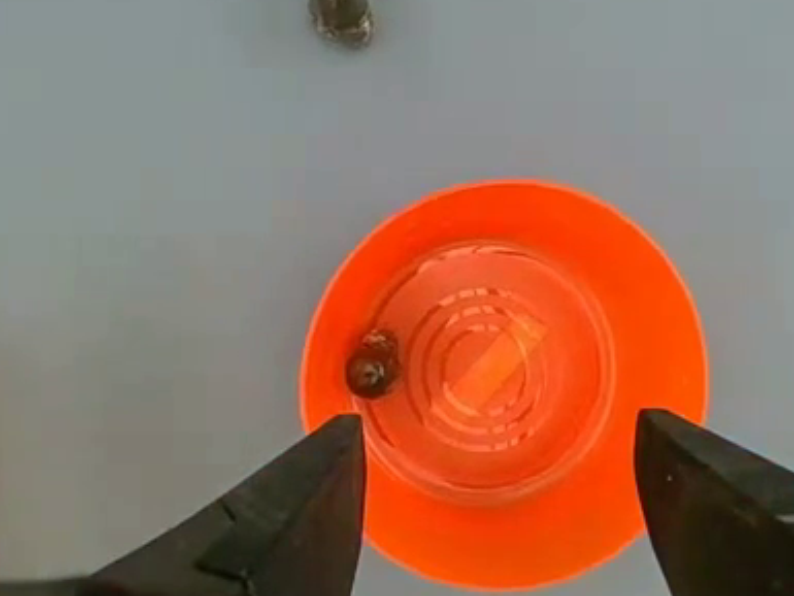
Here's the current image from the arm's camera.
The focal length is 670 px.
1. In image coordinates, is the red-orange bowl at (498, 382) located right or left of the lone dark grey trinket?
Right
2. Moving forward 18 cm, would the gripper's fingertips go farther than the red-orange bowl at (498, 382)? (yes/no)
Yes
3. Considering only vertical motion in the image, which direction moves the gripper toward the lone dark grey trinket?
Up
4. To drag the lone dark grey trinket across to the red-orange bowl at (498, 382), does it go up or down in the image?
Down
